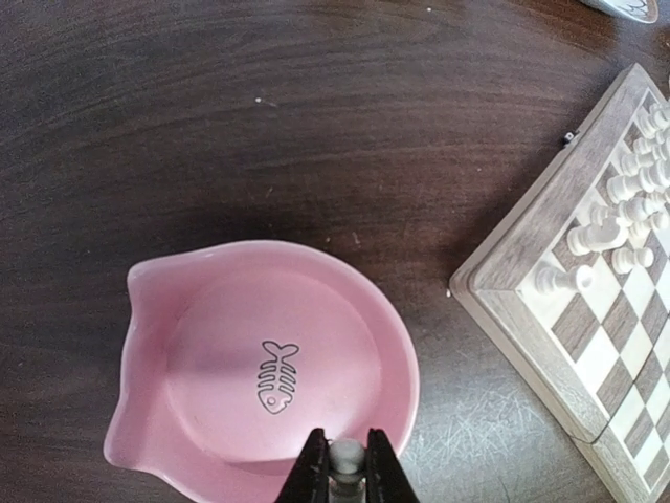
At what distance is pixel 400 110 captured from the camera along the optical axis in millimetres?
194

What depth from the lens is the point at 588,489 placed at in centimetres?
18.8

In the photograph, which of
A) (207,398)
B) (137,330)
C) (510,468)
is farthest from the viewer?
(510,468)

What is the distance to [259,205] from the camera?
0.585 feet

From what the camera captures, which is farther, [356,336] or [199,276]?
[356,336]

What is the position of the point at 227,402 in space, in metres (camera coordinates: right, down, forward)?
(-0.057, 0.069, 0.157)

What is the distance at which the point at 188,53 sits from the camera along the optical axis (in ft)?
0.594

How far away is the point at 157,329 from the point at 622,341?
26.4 centimetres

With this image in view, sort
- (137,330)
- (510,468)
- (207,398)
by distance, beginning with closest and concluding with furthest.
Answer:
(137,330) → (207,398) → (510,468)

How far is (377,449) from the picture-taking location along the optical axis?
79mm

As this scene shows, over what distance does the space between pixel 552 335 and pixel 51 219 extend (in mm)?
297

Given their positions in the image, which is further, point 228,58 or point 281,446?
point 228,58

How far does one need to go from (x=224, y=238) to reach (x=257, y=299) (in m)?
0.038

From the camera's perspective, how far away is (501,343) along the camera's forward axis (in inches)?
7.02

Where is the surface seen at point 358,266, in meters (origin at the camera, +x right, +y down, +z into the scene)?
(0.007, 0.002, 0.182)

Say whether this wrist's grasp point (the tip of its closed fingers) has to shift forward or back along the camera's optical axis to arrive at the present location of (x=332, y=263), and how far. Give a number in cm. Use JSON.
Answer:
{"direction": "forward", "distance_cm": 4.8}

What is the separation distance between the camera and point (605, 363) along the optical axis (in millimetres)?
170

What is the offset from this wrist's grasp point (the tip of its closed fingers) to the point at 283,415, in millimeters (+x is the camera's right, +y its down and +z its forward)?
(-31, 22, 67)

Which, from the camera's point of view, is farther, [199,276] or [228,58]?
[228,58]

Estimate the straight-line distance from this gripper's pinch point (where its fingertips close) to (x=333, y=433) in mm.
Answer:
77

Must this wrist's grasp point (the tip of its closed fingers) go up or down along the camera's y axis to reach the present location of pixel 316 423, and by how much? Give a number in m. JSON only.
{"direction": "down", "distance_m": 0.027}

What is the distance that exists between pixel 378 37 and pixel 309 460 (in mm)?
232

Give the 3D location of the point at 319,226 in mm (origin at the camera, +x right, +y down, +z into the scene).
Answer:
(-13, -18, 181)

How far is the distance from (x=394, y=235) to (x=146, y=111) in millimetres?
163

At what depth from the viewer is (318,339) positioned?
6.53 inches

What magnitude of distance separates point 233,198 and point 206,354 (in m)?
0.081

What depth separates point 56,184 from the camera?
0.163 metres
